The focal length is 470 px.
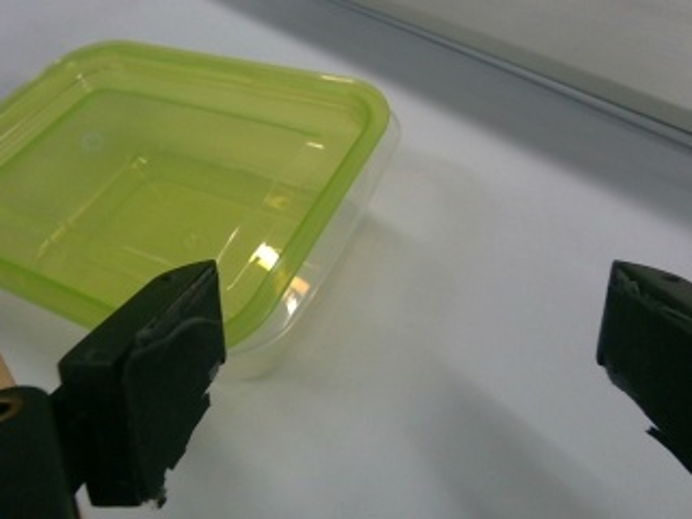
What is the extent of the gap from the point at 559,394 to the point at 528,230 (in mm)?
64

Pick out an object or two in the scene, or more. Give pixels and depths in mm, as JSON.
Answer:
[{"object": "green lidded container", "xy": [152, 184], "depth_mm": 218}]

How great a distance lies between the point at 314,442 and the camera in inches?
5.69

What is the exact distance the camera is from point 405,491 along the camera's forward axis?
0.433 feet

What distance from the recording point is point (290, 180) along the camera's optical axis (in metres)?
0.205

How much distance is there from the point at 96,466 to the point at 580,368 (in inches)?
5.22

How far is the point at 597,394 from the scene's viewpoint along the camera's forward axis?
5.43 inches

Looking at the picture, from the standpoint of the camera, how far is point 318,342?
163 mm

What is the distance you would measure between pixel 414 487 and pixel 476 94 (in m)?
0.179

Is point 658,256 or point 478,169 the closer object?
point 658,256

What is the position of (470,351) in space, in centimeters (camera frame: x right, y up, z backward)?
(4.1, -3.0, -15.2)

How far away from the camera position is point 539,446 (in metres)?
0.133

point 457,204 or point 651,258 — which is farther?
point 457,204

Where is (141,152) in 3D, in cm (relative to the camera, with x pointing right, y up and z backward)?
(-9.7, 5.1, -23.0)

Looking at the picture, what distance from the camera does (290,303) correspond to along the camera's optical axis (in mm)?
174

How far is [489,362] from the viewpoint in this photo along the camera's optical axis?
0.490 feet

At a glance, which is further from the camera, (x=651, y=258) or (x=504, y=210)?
(x=504, y=210)

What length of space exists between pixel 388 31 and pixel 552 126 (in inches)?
4.67
